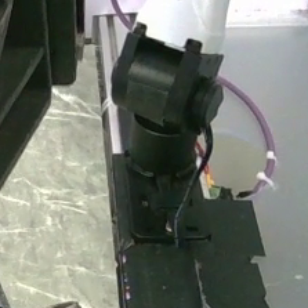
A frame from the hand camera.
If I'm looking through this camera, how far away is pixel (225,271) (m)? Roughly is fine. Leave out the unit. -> 0.53
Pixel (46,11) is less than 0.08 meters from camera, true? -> No
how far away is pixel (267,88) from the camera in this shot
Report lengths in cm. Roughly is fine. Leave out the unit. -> 73
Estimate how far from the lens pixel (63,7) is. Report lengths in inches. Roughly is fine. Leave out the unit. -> 7
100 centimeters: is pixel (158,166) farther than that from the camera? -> No
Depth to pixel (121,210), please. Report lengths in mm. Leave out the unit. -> 570
